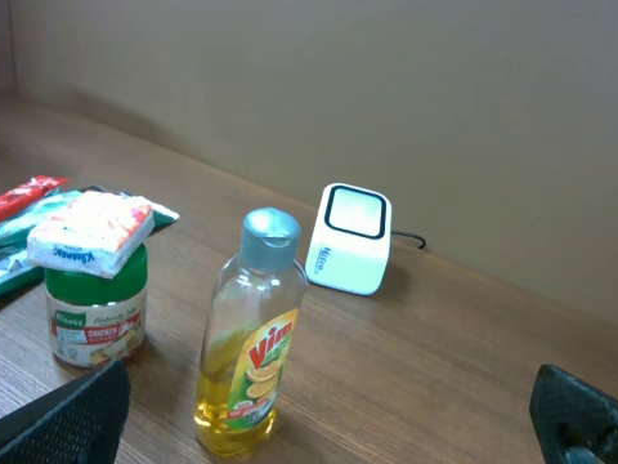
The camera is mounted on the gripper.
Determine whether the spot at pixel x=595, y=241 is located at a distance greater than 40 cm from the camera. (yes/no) yes
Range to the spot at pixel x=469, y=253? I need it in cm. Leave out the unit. 60.3
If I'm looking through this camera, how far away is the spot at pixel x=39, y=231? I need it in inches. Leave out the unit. 10.7
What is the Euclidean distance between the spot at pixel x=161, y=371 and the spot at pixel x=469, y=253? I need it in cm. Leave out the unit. 45.2
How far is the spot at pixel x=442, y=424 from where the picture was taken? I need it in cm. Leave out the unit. 33.4
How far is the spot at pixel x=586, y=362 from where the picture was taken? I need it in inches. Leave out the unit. 17.8
